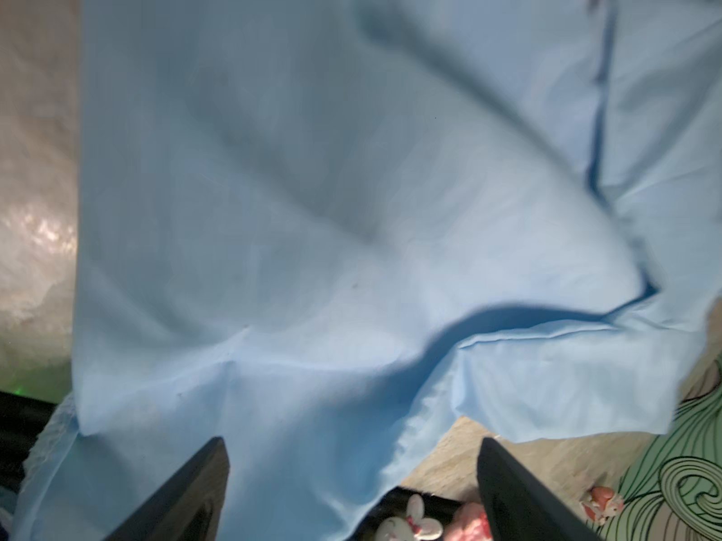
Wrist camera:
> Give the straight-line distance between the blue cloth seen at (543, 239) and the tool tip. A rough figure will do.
About 5 in.
